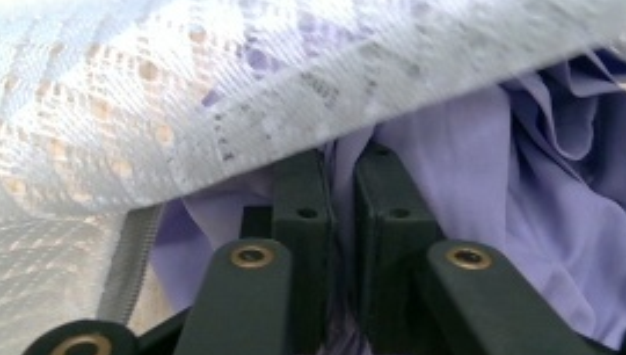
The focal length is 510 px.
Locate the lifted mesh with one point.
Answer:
[154,100]

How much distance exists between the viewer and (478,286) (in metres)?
0.07

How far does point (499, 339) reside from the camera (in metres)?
0.06

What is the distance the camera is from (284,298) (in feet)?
0.22

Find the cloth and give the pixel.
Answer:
(548, 191)

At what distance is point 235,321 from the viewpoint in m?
0.06

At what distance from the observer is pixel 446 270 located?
74 millimetres

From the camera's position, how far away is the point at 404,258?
0.275 feet

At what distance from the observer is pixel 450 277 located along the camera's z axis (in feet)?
0.24
